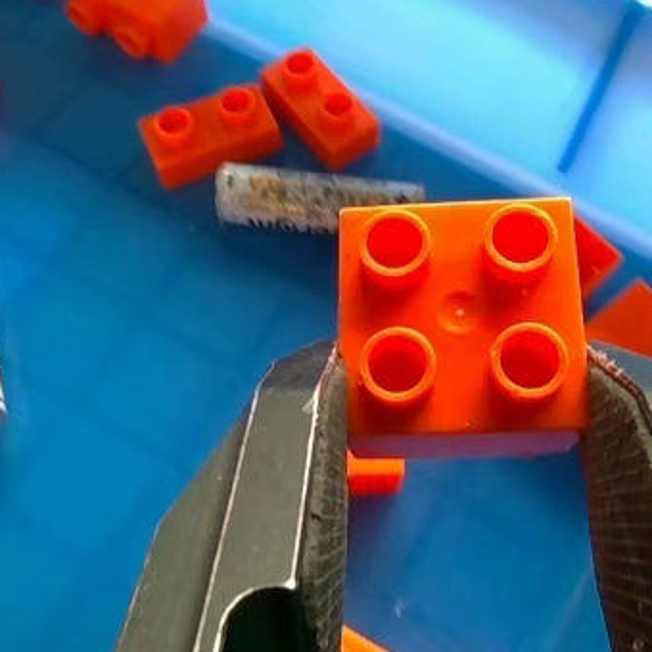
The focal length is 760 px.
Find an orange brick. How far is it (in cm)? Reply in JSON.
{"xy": [463, 317], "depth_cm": 9.9}
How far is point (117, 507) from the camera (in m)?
0.15
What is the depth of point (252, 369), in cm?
16.7
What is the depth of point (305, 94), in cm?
18.7
